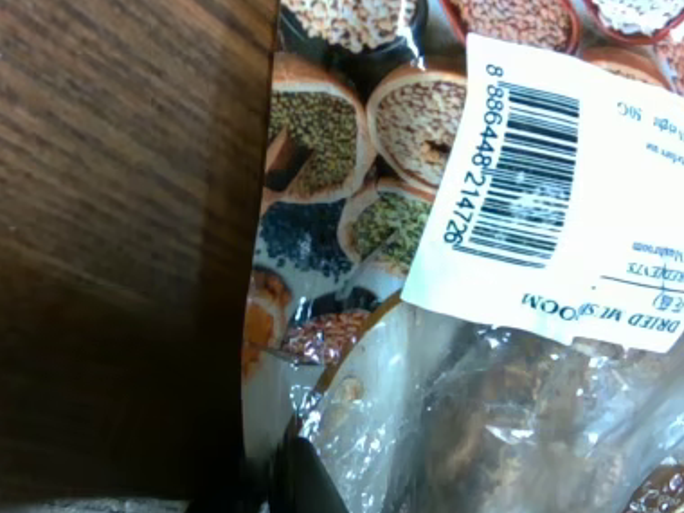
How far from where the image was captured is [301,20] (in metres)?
0.072

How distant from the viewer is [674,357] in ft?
0.383

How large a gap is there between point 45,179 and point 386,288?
0.048 m

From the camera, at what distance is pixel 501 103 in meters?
0.080

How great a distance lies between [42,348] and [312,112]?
45mm

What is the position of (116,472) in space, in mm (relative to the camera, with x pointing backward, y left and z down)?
(-81, 33, 31)

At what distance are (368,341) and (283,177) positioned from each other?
0.029m

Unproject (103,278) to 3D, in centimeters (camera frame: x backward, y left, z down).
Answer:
(-7.0, 3.0, 0.3)

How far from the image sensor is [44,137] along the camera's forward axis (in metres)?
0.060

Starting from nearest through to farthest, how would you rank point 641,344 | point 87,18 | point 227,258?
point 87,18 < point 227,258 < point 641,344

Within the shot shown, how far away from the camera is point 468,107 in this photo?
7.9 cm

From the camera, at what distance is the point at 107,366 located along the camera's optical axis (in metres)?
0.074

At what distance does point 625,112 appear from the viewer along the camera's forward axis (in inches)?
3.50

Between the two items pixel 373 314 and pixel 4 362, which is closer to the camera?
pixel 4 362

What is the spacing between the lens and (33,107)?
0.058m

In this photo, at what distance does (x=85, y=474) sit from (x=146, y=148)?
0.047 metres

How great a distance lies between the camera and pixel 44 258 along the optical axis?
6.4 cm

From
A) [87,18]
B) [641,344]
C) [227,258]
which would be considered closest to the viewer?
[87,18]

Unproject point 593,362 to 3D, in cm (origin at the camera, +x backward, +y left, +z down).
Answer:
(-10.8, -4.3, 1.9)

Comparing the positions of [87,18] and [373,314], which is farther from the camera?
[373,314]

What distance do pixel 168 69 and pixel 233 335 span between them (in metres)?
0.039
